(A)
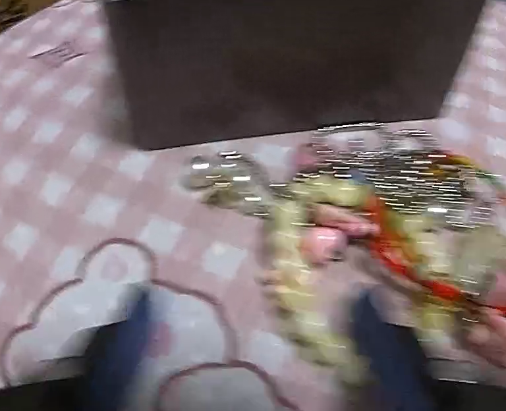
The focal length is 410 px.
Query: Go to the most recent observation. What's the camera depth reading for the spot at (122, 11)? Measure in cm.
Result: 10.7 cm.
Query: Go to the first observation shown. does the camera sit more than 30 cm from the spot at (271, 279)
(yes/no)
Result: No.
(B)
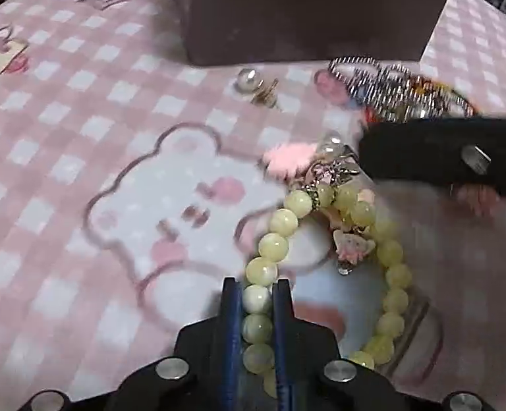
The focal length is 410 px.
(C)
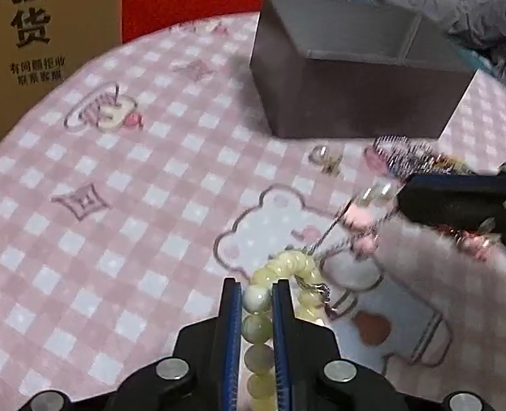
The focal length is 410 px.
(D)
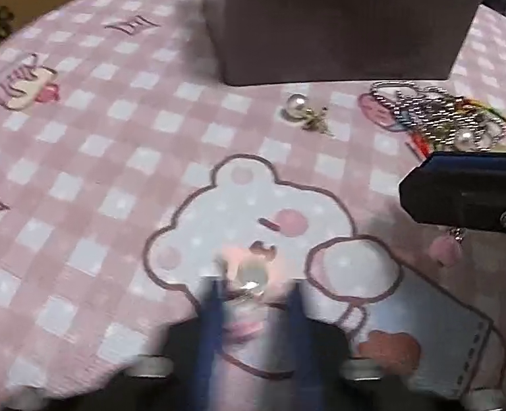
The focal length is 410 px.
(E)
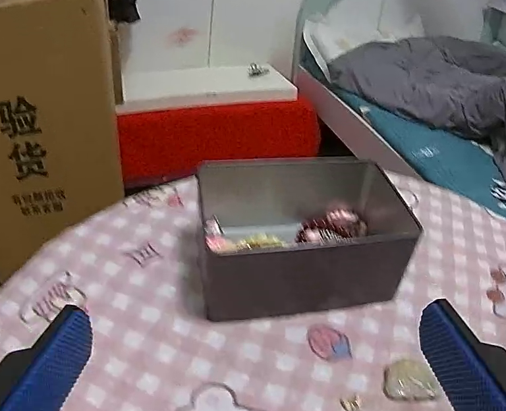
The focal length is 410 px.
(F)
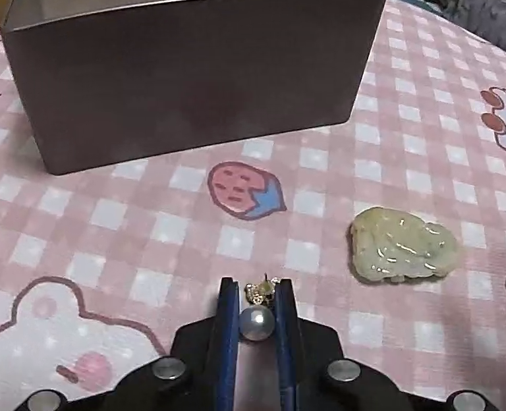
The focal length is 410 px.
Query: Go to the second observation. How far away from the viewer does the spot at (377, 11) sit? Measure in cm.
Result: 18.7 cm.
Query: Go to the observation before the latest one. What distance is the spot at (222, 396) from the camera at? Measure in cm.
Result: 22.4 cm.
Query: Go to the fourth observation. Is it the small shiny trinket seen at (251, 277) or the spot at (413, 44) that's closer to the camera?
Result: The small shiny trinket seen at (251, 277).
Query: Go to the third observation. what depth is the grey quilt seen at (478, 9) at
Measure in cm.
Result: 103.0 cm.
